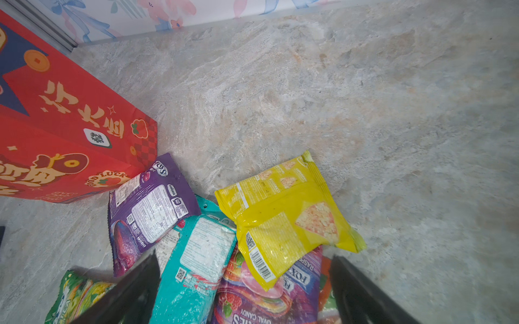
If this shot were displayed unmirrored, unlike a selfie preview, is the teal packet near x=200, y=255 on the right or left of the yellow plastic packet near x=280, y=206? -> left
Ranking the objects by how close they appear to the image's bottom edge, closest first, does the teal packet near x=200, y=255 rank above the yellow plastic packet near x=280, y=206? -> yes
If the teal packet near x=200, y=255 were pushed toward the right edge of the photo, would it get horizontally farther from the yellow plastic packet near x=280, y=206? -> no
